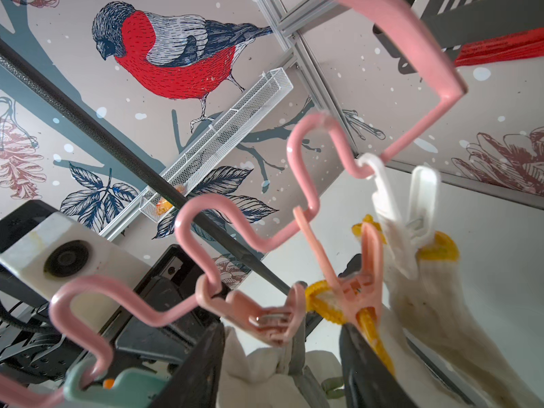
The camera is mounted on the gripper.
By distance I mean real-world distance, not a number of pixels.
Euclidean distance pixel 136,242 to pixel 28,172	261 millimetres.
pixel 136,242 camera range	646 millimetres.
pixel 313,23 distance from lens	537 millimetres.
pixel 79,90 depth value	504 millimetres.
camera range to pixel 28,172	516 millimetres.
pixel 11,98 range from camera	472 millimetres.
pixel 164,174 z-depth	592 millimetres.
